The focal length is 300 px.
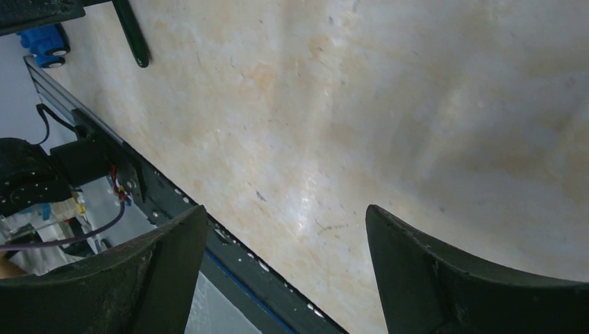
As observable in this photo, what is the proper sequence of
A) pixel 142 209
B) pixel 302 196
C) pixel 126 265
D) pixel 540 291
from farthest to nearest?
pixel 142 209, pixel 302 196, pixel 126 265, pixel 540 291

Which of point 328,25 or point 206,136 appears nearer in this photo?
point 328,25

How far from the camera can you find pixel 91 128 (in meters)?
0.45

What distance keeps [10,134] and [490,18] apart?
816 mm

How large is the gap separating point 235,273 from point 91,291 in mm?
299

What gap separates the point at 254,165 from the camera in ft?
0.78

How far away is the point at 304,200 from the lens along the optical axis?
215 millimetres

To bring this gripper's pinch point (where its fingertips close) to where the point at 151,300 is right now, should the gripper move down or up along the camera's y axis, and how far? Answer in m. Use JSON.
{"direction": "down", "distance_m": 0.018}

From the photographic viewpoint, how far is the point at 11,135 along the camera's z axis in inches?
23.83

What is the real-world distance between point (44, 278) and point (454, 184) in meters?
0.15

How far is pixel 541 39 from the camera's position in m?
0.10

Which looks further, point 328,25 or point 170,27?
point 170,27

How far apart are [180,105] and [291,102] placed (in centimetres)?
13.4

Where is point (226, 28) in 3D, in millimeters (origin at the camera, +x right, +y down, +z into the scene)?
(-45, -91, 194)

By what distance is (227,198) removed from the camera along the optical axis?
0.943 ft

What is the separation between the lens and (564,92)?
10.2cm

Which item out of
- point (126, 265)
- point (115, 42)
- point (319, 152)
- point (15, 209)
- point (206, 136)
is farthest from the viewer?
point (15, 209)

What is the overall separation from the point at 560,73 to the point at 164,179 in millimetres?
369

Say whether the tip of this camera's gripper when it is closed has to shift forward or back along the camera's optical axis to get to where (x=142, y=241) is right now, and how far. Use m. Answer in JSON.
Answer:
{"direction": "back", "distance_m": 0.054}

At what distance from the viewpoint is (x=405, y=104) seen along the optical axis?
139 mm

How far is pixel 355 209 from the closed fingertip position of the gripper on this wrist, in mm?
57

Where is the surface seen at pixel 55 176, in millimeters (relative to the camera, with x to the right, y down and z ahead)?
(-306, 9, 381)

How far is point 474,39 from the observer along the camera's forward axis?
0.367ft

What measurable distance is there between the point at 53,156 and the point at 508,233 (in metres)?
0.50

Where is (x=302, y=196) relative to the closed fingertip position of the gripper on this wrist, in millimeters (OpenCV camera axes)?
(9, -1, 65)

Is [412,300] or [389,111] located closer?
[412,300]

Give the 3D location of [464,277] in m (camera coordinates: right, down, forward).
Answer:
(0.038, 0.024, 0.066)
